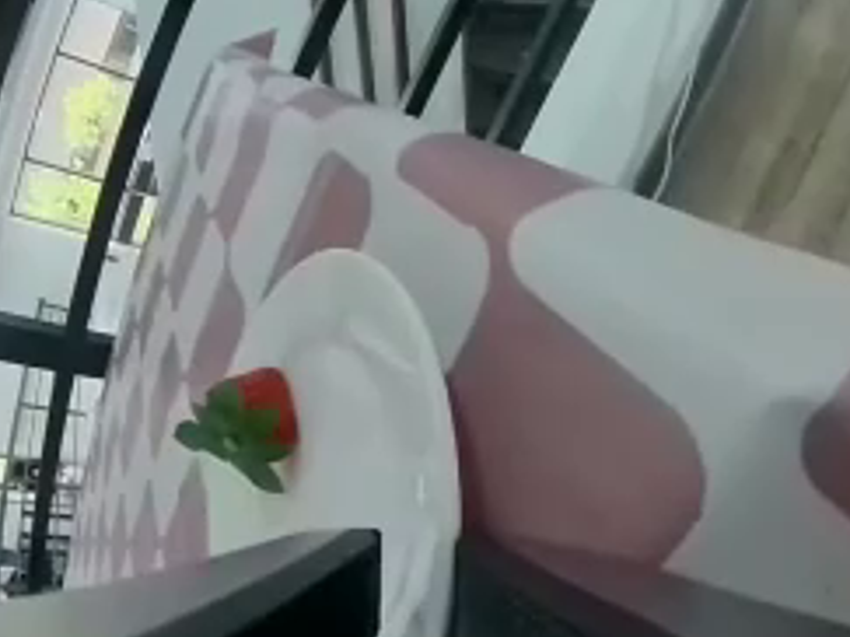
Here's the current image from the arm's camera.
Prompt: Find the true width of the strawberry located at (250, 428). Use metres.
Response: 0.034 metres

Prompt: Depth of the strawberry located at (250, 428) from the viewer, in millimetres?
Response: 160 millimetres

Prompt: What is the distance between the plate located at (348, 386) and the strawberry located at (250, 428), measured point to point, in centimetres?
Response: 3.7 centimetres

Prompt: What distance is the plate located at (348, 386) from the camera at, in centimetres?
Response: 15.2 centimetres

